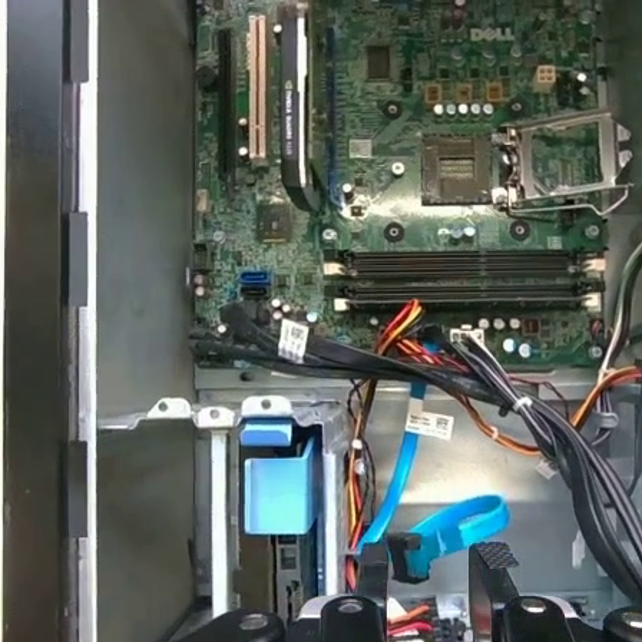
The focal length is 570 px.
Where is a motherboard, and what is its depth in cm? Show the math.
Pixel: (400, 151)
Opposite edges: (197, 174), (619, 186)
Size in pixels = sqrt((619 - 197)^2 + (186 - 174)^2) = 422 px
Physical size ≈ 24.6 cm
Distance = focal length * physical size / size in pixels = 570 * 24.6 / 422 = 33.2 cm
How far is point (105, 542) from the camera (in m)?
0.239
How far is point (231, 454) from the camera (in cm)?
20.4
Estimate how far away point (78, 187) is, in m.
0.189
